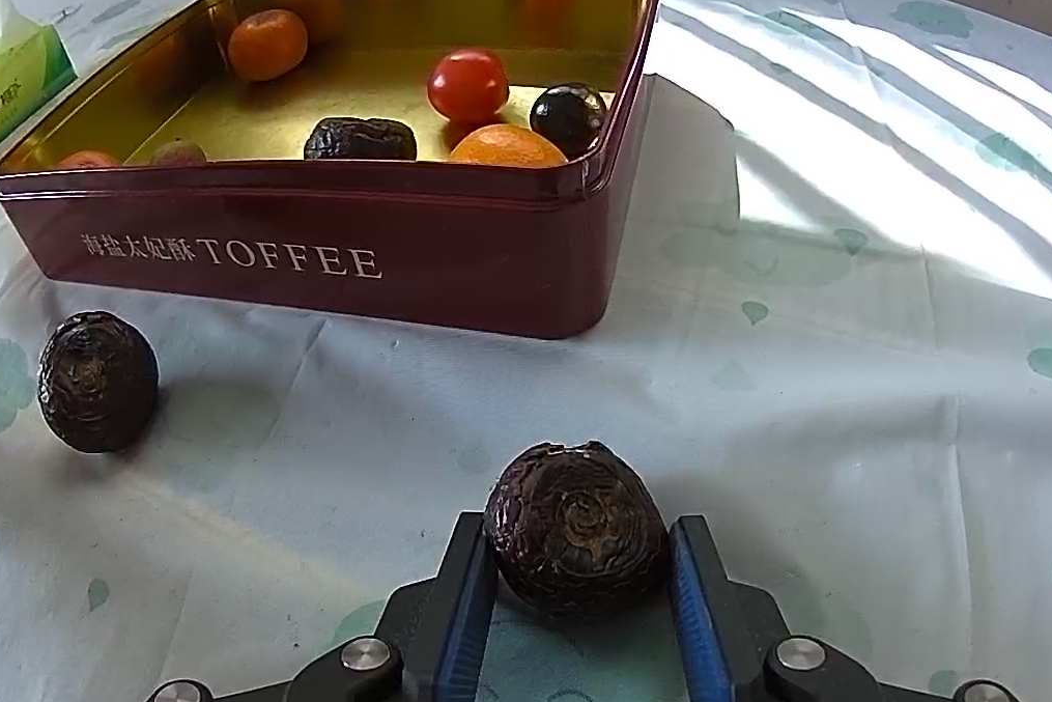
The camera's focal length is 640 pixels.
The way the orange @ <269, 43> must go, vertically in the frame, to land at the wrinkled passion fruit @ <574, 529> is down.
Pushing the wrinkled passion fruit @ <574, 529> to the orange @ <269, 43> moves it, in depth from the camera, farther
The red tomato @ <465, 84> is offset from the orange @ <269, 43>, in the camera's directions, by 10.9 cm to the right, 5.4 cm down and 3.9 cm back.
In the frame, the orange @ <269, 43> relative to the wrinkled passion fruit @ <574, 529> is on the left.
